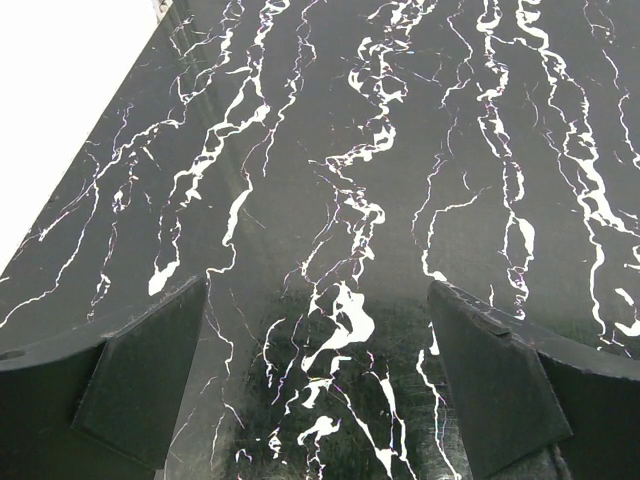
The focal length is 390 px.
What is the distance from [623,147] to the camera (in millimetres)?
289

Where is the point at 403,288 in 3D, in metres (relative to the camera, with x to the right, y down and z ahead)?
(0.050, 0.028, 0.240)

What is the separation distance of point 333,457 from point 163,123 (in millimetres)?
286

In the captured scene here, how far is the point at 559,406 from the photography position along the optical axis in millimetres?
70

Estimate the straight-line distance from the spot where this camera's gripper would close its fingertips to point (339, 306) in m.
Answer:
0.090

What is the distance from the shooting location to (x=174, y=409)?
0.121 meters

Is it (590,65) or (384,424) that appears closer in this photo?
(384,424)

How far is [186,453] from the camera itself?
19.9 cm

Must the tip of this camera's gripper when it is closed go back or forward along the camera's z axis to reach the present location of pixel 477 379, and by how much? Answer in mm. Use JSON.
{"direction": "back", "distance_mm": 43}

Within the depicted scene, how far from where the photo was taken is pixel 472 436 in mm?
109

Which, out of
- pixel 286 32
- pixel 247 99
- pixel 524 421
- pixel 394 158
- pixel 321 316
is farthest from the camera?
pixel 286 32

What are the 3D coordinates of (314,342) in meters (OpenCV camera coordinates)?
(-0.004, 0.057, 0.225)

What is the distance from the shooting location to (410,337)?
0.736 ft

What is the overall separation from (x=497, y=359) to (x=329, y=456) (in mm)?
134

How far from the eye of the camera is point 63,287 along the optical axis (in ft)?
0.830

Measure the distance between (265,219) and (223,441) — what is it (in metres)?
0.140

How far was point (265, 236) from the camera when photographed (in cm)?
26.5

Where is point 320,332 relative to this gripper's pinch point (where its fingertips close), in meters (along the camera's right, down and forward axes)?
(0.001, 0.033, 0.079)

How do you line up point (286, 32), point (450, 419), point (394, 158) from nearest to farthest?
point (450, 419) < point (394, 158) < point (286, 32)

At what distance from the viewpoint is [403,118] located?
317 mm

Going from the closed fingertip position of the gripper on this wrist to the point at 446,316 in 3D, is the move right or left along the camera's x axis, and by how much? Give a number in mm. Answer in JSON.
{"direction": "right", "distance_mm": 44}

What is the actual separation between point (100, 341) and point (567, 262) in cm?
25.8

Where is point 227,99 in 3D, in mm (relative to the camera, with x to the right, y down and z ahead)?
(-82, -126, 341)

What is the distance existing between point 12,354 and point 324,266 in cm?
18.6

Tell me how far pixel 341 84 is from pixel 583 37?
23.3 centimetres

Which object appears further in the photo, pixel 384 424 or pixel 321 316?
pixel 321 316

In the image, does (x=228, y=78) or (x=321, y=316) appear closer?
(x=321, y=316)
